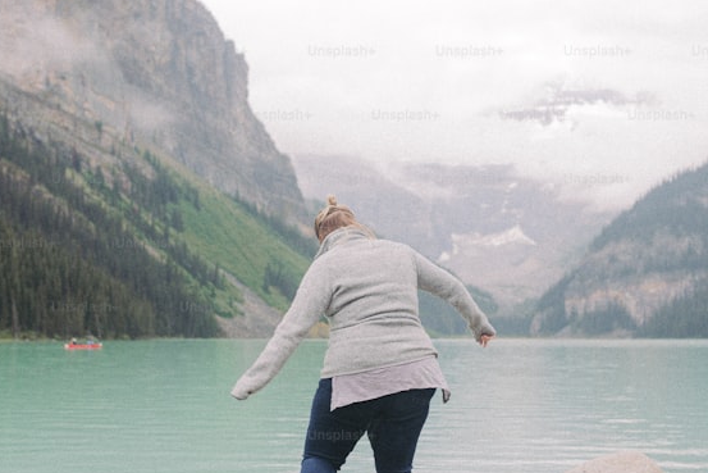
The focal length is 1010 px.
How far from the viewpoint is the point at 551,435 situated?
101 feet

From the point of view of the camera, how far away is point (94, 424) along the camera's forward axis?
32.9 meters

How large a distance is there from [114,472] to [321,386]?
51.2 ft

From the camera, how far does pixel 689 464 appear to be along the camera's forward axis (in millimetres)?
24366

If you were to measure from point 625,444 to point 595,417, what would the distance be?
9.78 meters

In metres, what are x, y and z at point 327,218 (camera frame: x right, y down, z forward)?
(-0.21, -0.14, 8.23)

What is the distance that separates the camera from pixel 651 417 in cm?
3882

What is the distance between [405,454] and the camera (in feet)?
25.2

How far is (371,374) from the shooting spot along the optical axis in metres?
7.42

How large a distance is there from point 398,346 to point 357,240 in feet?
3.00

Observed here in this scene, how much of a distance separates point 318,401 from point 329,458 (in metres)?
0.46

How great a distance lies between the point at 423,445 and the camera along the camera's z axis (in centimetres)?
2698

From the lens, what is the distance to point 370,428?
25.1 ft

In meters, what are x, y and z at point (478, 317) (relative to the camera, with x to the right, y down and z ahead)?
(1.04, 0.67, 8.37)

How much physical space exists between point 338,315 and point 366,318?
23 centimetres

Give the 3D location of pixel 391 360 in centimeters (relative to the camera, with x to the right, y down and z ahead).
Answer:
(28, 92, 744)

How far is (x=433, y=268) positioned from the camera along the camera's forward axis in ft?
26.6
